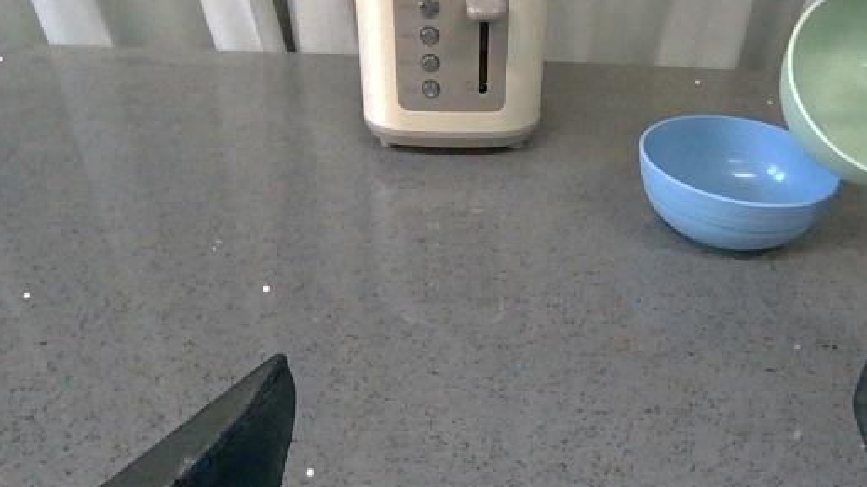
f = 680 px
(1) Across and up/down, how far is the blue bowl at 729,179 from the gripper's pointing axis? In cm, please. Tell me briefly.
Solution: The gripper should go 16.3 cm right and 14.8 cm down.
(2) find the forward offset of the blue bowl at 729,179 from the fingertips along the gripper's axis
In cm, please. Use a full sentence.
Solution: The forward distance from the fingertips along the gripper's axis to the blue bowl at 729,179 is 39.0 cm.
